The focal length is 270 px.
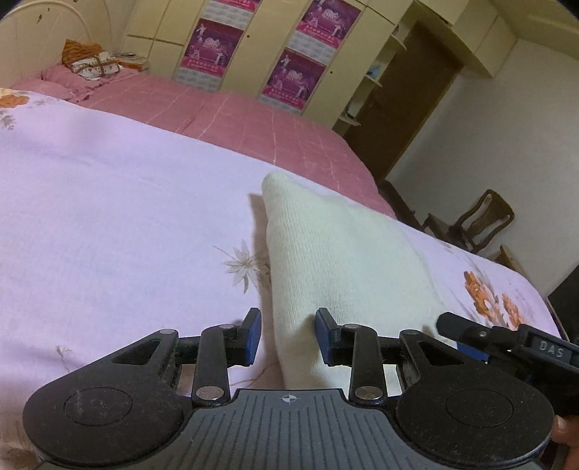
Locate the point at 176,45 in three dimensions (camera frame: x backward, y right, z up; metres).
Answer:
(-1.591, -0.928, 1.642)

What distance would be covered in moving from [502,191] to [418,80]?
160.5 cm

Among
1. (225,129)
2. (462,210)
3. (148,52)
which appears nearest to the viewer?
(225,129)

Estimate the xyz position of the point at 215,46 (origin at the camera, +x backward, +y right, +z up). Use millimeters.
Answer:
(-1673, -609, 1630)

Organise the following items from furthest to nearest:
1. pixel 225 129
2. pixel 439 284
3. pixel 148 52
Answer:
pixel 148 52 → pixel 225 129 → pixel 439 284

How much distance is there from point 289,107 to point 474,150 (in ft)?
6.410

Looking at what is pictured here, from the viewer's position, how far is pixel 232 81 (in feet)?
6.334

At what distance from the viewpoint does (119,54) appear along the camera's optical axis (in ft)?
4.693

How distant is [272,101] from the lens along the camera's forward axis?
2.125 m

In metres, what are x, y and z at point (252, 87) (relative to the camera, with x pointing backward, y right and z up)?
(-2.000, -0.325, 1.363)

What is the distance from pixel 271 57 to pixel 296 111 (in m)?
0.571

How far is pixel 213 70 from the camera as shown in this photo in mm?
1830

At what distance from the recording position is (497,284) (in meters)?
0.508

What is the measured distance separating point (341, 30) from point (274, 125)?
129.4 cm

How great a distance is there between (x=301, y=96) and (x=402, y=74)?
52.79 inches

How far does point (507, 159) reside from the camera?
6.011 feet

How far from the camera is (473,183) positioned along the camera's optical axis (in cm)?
222.2

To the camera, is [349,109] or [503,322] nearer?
[503,322]

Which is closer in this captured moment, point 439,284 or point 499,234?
point 439,284

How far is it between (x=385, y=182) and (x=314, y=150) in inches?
97.44

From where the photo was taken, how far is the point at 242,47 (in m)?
1.721

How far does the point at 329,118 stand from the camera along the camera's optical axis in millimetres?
2313

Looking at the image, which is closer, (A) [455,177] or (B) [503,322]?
(B) [503,322]
